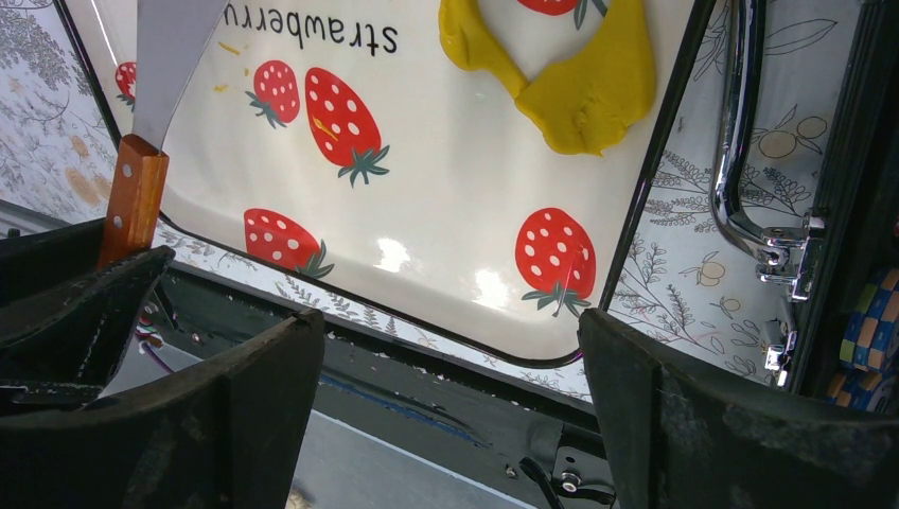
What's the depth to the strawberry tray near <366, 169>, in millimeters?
257

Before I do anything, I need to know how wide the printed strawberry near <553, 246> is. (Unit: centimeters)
4.2

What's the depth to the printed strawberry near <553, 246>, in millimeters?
231

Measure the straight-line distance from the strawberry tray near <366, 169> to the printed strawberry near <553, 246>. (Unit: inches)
4.4

